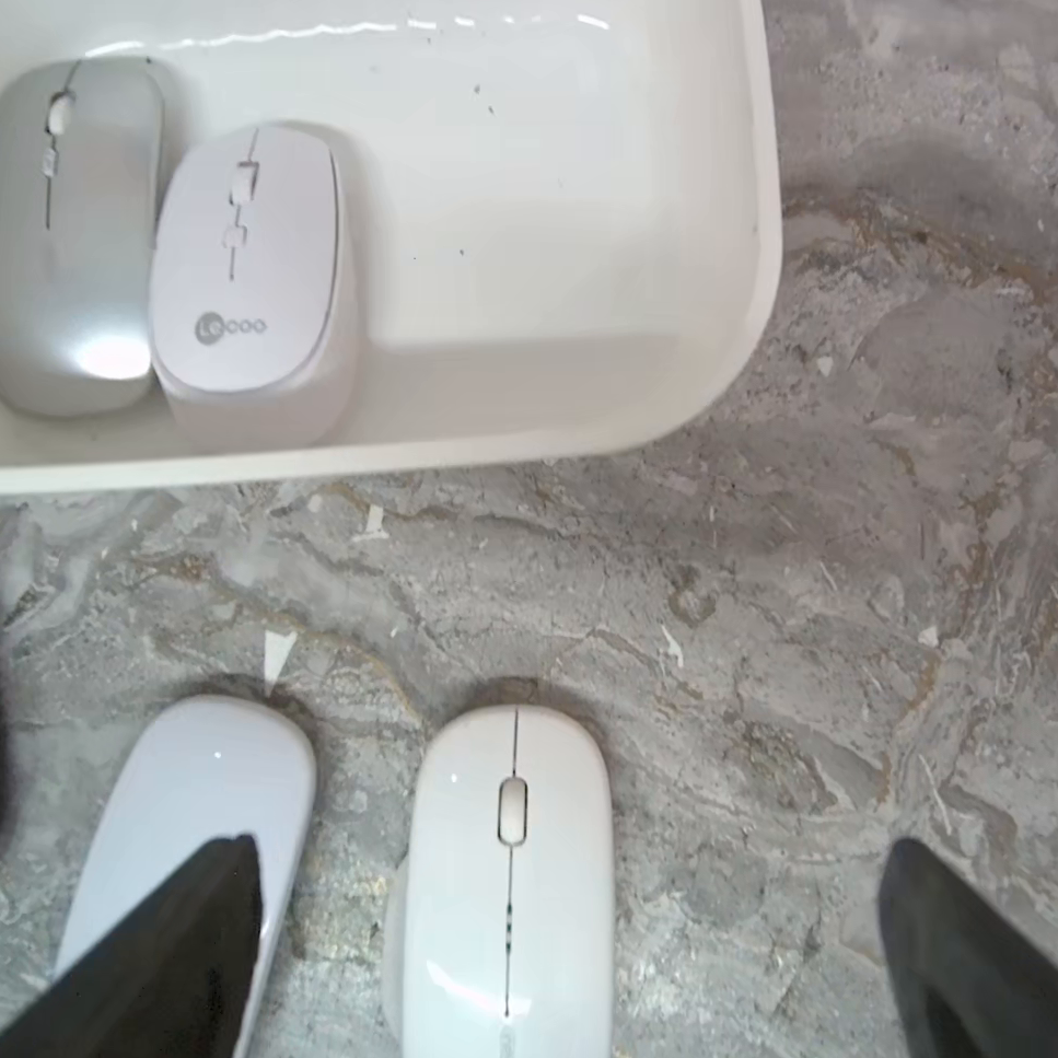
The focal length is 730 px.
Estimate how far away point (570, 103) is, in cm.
25.1
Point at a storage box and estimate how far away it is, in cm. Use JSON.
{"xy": [526, 187], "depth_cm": 24.9}
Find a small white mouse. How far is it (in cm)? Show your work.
Pixel: (247, 264)
Opposite edges: (148, 299), (355, 278)
Apparent size = sqrt((355 - 148)^2 + (299 - 278)^2) = 208 px
Physical size: about 6.1 cm
Distance = focal length * physical size / apparent size = 730 * 6.1 / 208 = 21.4 cm
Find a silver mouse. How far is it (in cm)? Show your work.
Pixel: (59, 233)
Opposite edges: (51, 417), (72, 63)
Apparent size = sqrt((72 - 51)^2 + (417 - 63)^2) = 355 px
Physical size: about 10.7 cm
Distance = focal length * physical size / apparent size = 730 * 10.7 / 355 = 22.0 cm
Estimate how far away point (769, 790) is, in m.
0.229
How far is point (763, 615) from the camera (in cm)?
23.5
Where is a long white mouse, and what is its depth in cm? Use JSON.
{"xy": [511, 903], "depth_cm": 19.8}
